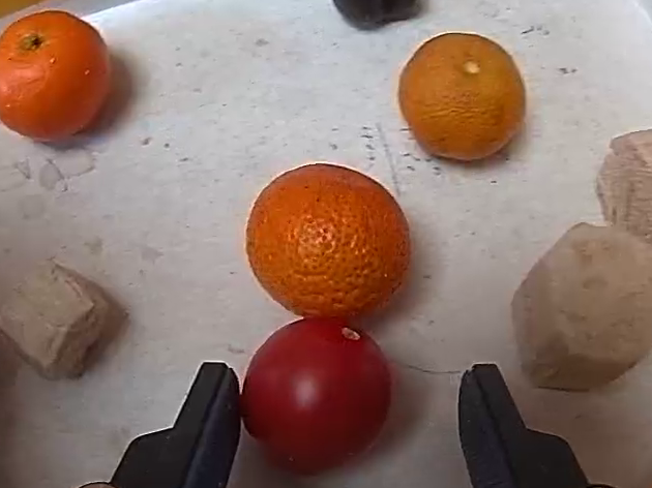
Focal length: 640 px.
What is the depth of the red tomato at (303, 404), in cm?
11.9
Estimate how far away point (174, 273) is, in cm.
14.8
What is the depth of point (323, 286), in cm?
12.2
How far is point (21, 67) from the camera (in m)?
0.140
